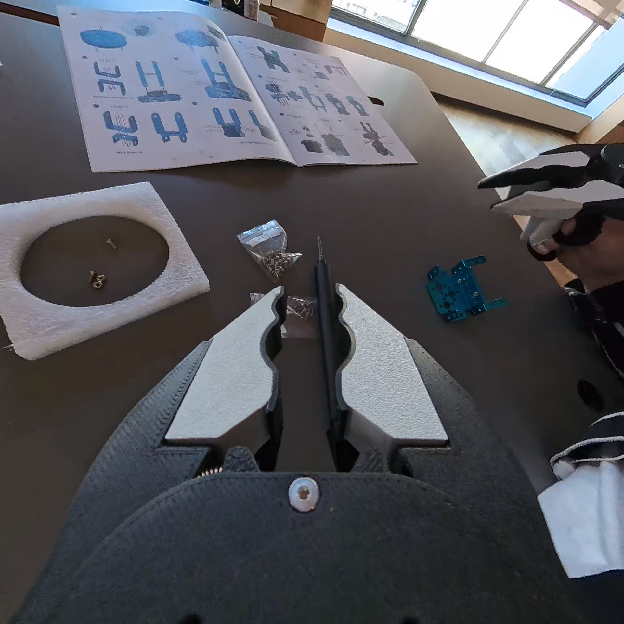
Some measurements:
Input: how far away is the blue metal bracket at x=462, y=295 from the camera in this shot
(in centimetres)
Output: Its depth is about 28 cm.
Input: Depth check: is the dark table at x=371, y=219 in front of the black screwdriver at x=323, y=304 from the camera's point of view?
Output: no
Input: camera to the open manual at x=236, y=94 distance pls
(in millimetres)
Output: Estimated at 322 mm.
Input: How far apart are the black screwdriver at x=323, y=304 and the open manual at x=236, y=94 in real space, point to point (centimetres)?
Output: Looks like 30 cm.
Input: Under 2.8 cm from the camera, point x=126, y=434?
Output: no
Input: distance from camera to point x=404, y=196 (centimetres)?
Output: 36 cm or so.
